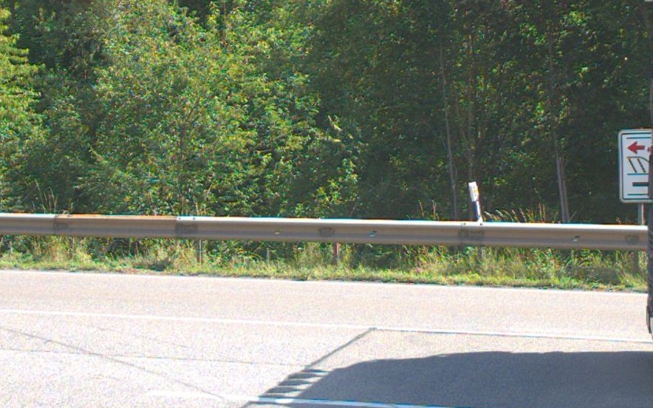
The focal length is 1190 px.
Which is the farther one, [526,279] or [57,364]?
[526,279]

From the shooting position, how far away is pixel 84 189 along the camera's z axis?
25.3 meters

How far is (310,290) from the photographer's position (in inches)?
562

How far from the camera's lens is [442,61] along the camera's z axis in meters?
20.4

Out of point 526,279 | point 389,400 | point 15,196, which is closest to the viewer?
point 389,400

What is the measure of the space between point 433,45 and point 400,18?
725mm

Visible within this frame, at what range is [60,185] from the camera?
25.7 metres

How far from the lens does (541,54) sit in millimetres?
20298

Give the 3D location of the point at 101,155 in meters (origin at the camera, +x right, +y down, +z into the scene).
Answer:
(-4.20, -0.86, 22.19)

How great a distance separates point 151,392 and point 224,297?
5.56 meters

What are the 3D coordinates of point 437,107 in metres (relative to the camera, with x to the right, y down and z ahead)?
(1.97, -1.64, 21.18)

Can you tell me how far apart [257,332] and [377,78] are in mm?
10100

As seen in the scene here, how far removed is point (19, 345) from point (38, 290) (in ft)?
13.9

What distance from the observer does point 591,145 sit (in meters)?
22.9

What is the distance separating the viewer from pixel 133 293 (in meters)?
13.8

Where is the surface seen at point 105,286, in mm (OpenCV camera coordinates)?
(-2748, 968, 14805)

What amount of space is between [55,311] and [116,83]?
1316cm

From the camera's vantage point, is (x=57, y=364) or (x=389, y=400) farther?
(x=57, y=364)

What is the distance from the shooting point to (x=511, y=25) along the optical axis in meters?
20.7

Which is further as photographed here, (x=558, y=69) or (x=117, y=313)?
(x=558, y=69)

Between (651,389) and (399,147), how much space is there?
13.1m

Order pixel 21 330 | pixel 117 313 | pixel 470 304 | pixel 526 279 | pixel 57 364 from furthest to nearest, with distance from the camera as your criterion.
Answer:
pixel 526 279 > pixel 470 304 > pixel 117 313 > pixel 21 330 > pixel 57 364

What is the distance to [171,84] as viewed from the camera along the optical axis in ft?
81.7
